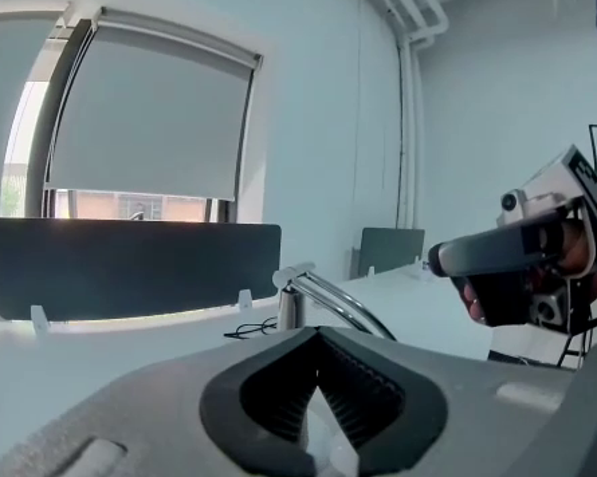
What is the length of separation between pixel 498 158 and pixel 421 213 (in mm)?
702

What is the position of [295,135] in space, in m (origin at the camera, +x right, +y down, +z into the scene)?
(-0.017, -0.406, 0.749)

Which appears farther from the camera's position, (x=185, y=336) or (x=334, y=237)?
(x=334, y=237)

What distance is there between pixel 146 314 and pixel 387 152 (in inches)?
55.52

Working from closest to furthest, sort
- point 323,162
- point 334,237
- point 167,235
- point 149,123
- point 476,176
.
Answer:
point 167,235, point 149,123, point 323,162, point 334,237, point 476,176

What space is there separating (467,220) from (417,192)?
421 mm

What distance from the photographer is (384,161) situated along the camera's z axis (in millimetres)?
1151

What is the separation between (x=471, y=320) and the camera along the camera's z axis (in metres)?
0.48

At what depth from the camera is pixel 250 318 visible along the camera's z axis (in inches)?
21.50

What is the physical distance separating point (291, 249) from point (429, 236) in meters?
1.17

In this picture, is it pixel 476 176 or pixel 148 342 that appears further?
pixel 476 176

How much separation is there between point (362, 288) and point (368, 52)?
1441mm

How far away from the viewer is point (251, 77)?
77.3 centimetres

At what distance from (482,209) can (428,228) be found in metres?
0.42

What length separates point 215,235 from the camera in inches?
20.99

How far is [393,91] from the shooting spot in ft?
3.87

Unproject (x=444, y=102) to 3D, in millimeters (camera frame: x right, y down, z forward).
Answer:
(1144, -1099, 1173)

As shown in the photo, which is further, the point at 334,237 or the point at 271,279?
the point at 334,237

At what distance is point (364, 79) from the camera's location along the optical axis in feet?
3.17

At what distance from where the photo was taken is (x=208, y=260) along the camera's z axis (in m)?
0.53

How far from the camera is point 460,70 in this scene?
3.342 ft

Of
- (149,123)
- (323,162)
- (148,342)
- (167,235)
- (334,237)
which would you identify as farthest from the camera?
(334,237)

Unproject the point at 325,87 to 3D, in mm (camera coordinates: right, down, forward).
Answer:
(110, -709, 806)
